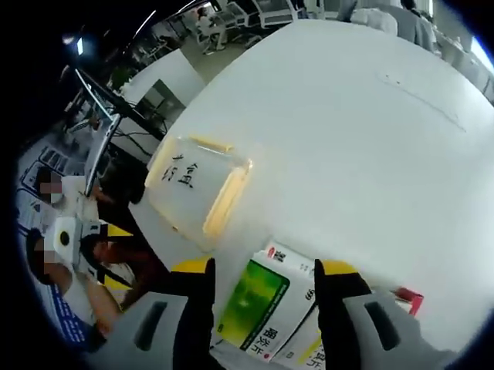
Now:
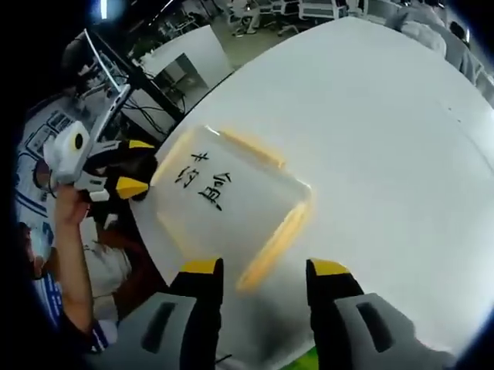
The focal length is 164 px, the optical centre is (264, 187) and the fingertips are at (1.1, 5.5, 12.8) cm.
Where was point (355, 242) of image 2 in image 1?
[283, 190]
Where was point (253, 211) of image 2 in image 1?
[211, 182]
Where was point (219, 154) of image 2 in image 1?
[190, 152]
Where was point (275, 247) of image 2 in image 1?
[223, 199]
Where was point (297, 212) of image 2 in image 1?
[237, 174]
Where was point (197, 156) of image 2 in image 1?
[176, 157]
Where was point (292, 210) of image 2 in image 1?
[231, 172]
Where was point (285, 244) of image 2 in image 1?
[231, 198]
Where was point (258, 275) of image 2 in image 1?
[217, 223]
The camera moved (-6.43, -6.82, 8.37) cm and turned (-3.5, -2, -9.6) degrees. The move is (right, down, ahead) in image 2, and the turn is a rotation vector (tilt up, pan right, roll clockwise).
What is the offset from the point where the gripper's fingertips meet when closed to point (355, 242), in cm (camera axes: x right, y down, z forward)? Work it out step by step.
In image 1: (283, 190)
Lens distortion: too large to triangulate
Depth by eye ~ 15.1 cm
Right of the camera ~ 9.9 cm
Down from the camera ~ 6.0 cm
Offset = (right, down, depth) - fingertips = (9.9, 6.0, 15.1) - (1.1, 5.5, 12.8) = (8.8, 0.5, 2.3) cm
Is that point where the fingertips would close? no
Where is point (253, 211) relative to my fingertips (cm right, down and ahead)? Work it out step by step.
In image 1: (211, 182)
Lens distortion: small
Corrected for the turn = (211, 182) rotated by (3.5, 2, 9.6) degrees = (219, 164)
Disparity in y = 164 - 211 = -47 px
Pixels from centre = 164 - 187 = -23 px
Depth = (focal length * move down - pixels from centre * move ahead) / disparity = (164 * (-6.82) - (-23) * 8.37) / (-47) = (-1118.48 - (-192.51)) / (-47) = -925.97 / (-47) = 19.7 cm
Right of the camera = (x - centre x) * depth / focal length = (253 - 264) * 19.7 / 164 = -1.3 cm
Down from the camera = (y - centre y) * depth / focal length = (211 - 187) * 19.7 / 164 = 2.9 cm
Offset = (right, down, depth) - fingertips = (-1.3, 2.9, 19.7) - (1.1, 5.5, 12.8) = (-2.4, -2.6, 6.9) cm
Is that point where the fingertips would close? no
